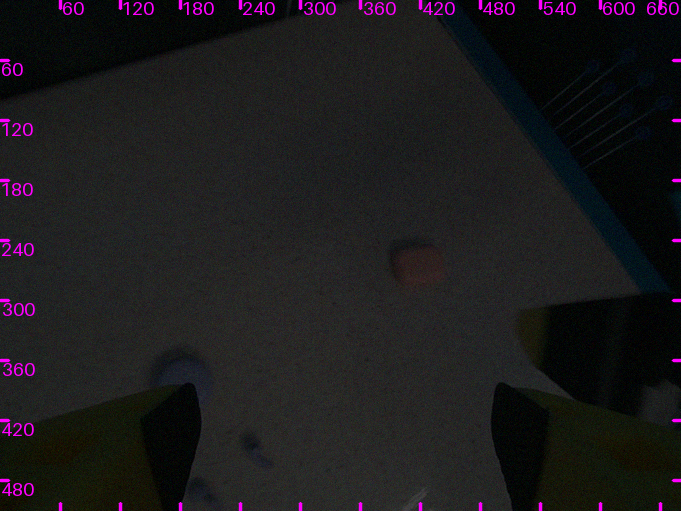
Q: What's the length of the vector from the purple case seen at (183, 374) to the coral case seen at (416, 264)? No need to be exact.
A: 26 centimetres.
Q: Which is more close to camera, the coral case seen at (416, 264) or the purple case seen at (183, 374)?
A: The purple case.
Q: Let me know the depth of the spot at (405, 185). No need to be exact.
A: 51 centimetres.
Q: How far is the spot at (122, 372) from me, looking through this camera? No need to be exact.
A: 37 centimetres.
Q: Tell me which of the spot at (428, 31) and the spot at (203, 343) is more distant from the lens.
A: The spot at (428, 31).
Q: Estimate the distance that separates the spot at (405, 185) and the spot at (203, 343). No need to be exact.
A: 30 centimetres.
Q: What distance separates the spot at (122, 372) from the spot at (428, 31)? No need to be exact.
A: 59 centimetres.
